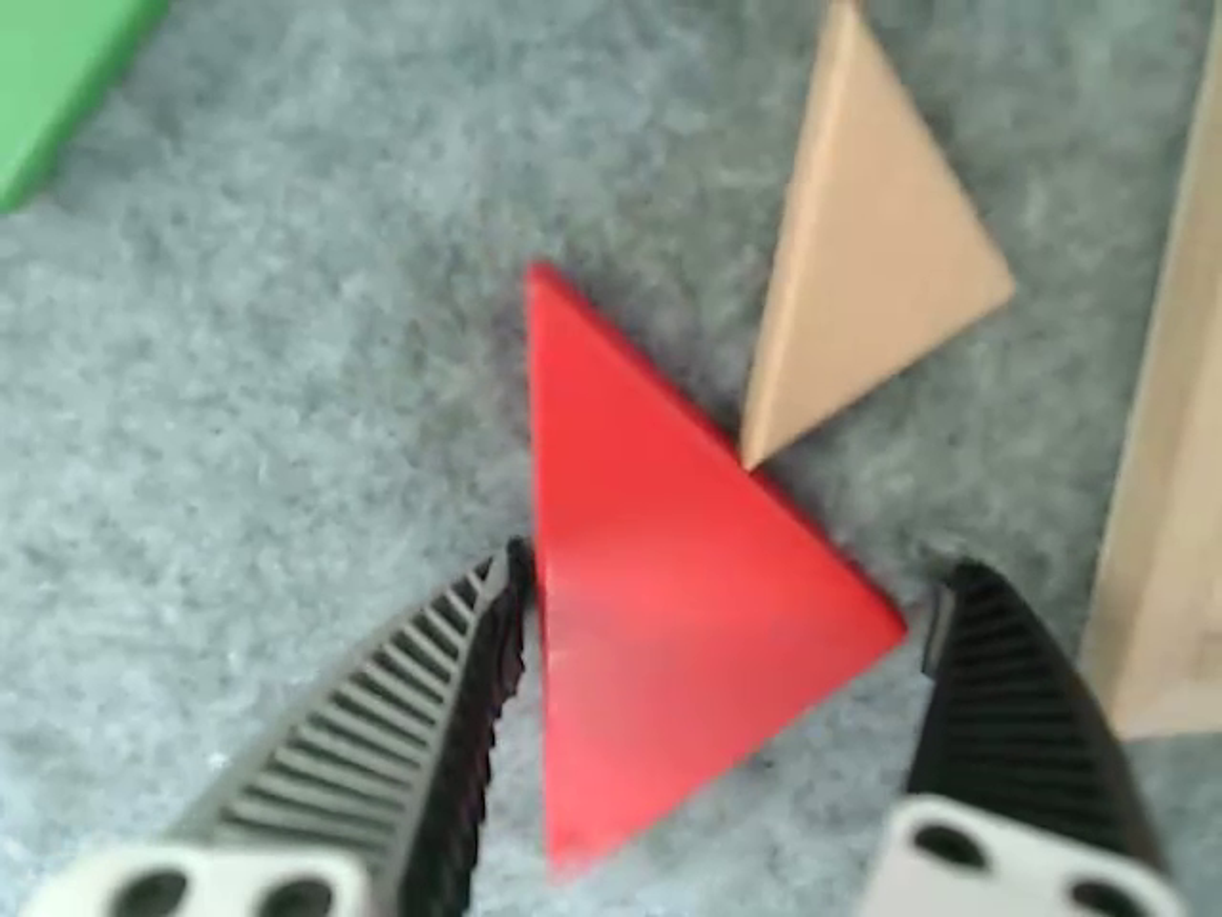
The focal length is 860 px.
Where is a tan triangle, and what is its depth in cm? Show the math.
Pixel: (869, 249)
Edges: (779, 229), (1011, 275)
Apparent size = sqrt((1011 - 779)^2 + (275 - 229)^2) = 237 px
Actual size: about 2.4 cm
Distance from the camera = focal length * actual size / apparent size = 860 * 2.4 / 237 = 8.7 cm
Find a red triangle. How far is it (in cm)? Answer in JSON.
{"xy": [669, 610], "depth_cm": 11.2}
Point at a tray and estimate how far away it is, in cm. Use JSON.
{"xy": [1169, 440], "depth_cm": 10.2}
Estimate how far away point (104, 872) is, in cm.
6.9
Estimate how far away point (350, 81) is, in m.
0.085
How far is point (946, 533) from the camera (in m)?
0.119
